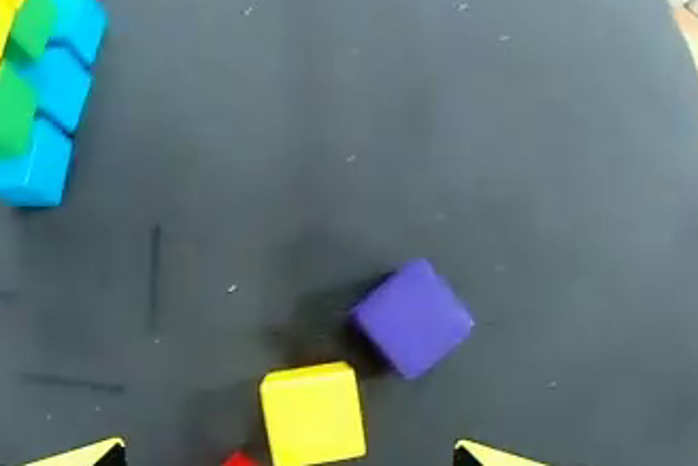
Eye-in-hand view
To reach the blue cube at (26, 179), the purple cube at (416, 318) would have to move horizontally in the image, toward the left.
Vertical direction of the blue cube at (26, 179) from the yellow cube at (311, 403) in the frame: up
Vertical direction of the purple cube at (416, 318) from the yellow cube at (311, 403) in the frame: up
The blue cube at (26, 179) sits, compared with the yellow cube at (311, 403), to the left in the photo.
